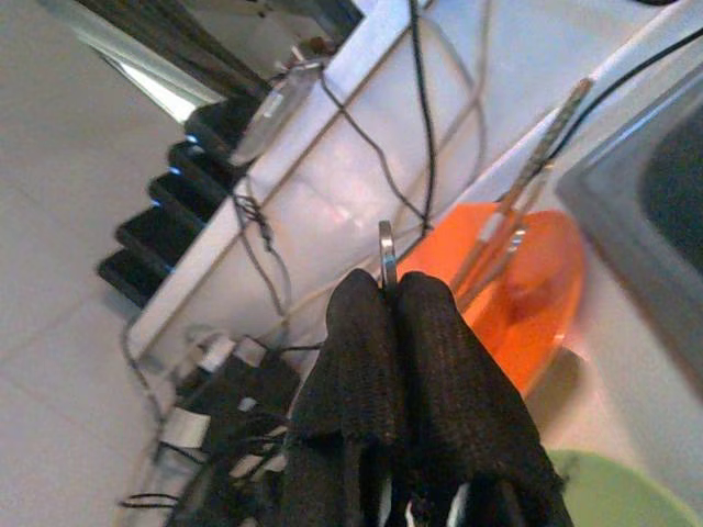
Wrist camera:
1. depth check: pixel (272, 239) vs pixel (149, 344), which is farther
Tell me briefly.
That's pixel (149, 344).
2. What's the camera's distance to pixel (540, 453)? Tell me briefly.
Approximately 6.1 centimeters.
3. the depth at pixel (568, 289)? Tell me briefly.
About 28.3 centimeters from the camera.
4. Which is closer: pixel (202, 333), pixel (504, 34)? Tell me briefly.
Going with pixel (504, 34).
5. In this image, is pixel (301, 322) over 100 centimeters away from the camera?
nope
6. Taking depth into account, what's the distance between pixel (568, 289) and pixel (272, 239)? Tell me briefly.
Looks like 37.8 centimeters.
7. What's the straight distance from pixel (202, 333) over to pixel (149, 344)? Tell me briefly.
Just about 9.6 centimeters.
